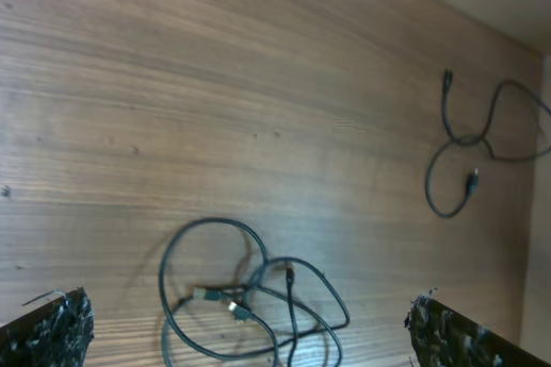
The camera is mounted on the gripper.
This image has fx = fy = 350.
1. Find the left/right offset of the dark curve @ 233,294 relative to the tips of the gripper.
left: 2.9cm
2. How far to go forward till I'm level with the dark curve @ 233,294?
approx. 25.5cm
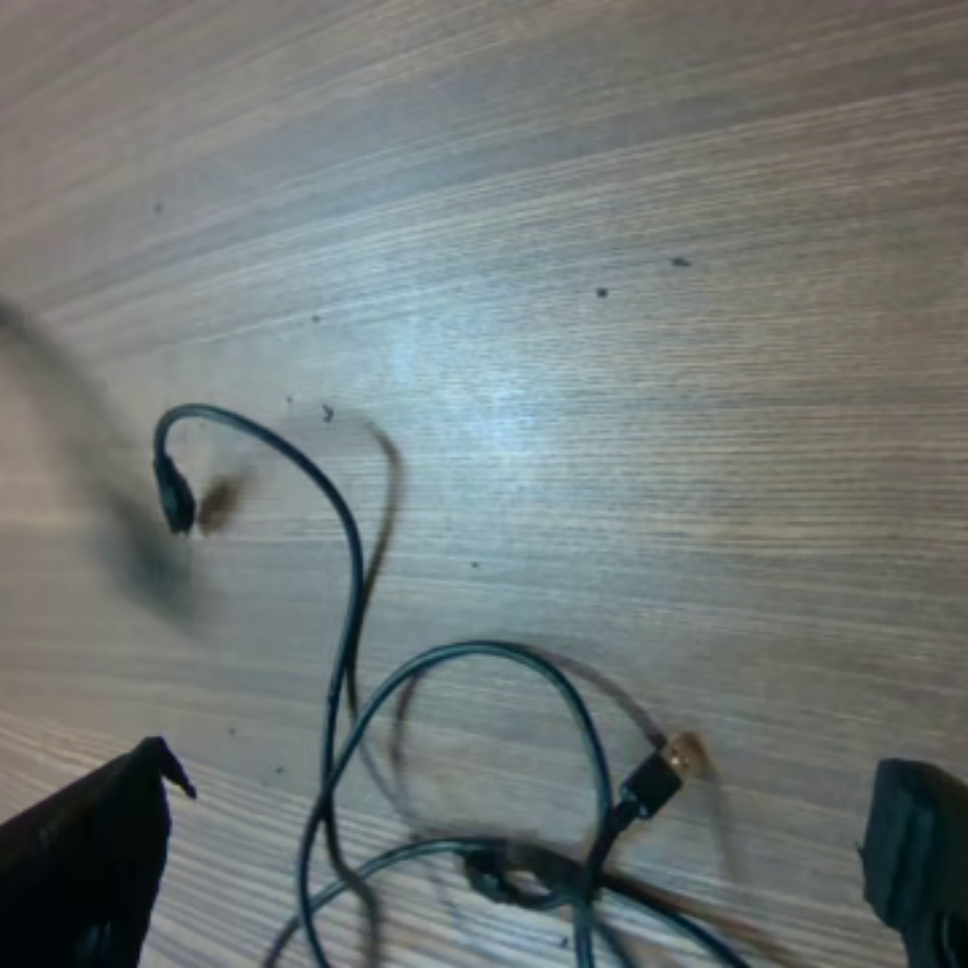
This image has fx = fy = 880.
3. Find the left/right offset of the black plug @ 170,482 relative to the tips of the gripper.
left: 19.6cm
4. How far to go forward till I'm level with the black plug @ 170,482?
approx. 35.4cm
